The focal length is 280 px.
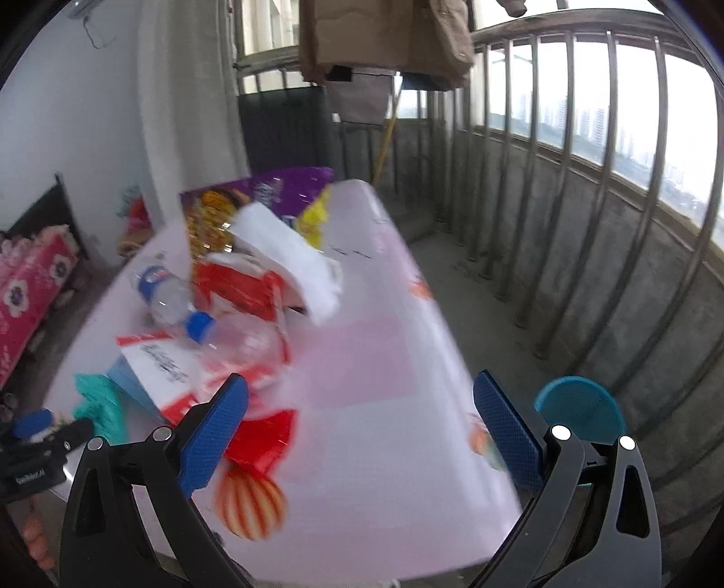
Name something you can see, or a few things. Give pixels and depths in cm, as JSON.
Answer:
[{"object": "teal bin", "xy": [583, 402], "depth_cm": 45.1}]

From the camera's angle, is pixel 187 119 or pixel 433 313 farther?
pixel 187 119

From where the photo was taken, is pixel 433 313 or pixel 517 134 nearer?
pixel 433 313

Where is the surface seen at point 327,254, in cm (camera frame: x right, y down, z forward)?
(-4.9, -6.3, 40.6)

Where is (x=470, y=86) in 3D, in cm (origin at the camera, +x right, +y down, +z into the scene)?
(47.4, -91.2, 87.8)

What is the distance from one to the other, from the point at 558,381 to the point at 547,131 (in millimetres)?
703

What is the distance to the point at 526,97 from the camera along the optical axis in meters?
0.601

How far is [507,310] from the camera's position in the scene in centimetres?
95.9

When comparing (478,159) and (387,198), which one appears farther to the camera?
(387,198)

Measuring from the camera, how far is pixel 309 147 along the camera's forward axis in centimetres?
93.8

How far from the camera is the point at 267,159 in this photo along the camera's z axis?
93.7 centimetres

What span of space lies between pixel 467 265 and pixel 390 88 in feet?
3.166

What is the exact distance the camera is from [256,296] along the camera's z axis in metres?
0.251

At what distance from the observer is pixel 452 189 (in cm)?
134.9

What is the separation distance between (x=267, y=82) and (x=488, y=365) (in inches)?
67.27

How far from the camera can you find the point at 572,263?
0.638m

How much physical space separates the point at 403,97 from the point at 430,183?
1.906 feet

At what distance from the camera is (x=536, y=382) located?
0.704m
